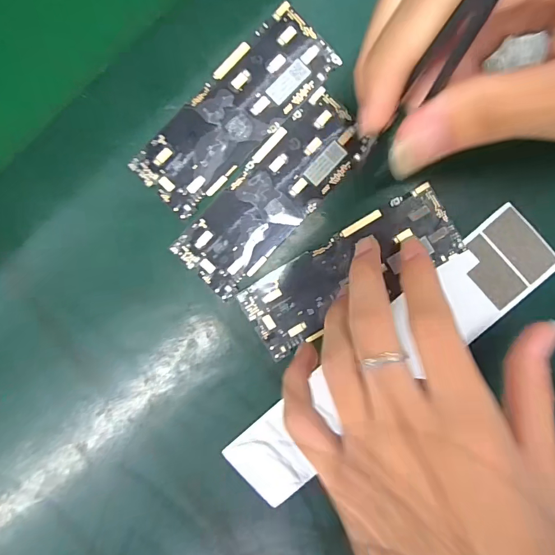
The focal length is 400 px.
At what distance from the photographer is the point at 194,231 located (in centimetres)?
23.4

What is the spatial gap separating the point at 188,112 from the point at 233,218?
0.064 m

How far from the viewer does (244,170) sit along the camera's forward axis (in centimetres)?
22.4

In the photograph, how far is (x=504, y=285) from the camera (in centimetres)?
22.0

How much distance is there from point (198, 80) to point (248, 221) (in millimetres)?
82

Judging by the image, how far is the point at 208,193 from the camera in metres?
0.229

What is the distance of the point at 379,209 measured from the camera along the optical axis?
220mm

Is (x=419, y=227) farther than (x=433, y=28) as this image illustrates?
Yes

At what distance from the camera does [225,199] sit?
229 millimetres

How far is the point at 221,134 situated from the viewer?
0.727 feet

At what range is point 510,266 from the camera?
218mm

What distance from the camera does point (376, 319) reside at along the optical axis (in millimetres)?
187

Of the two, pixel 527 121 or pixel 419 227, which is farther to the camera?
pixel 419 227

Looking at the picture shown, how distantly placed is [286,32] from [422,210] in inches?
4.82

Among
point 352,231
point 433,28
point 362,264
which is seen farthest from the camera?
point 352,231

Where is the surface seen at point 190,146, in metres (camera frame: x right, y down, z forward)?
(-0.049, -0.074, 0.225)

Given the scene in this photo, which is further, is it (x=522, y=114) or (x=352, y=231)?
(x=352, y=231)

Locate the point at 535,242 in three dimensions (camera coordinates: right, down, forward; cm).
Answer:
(14.1, -1.9, 21.3)

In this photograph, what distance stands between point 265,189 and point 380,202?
65mm

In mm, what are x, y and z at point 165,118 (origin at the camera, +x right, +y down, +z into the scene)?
(-63, -90, 222)

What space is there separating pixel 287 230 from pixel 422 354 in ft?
0.324

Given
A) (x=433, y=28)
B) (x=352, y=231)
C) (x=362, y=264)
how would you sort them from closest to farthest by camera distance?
1. (x=433, y=28)
2. (x=362, y=264)
3. (x=352, y=231)
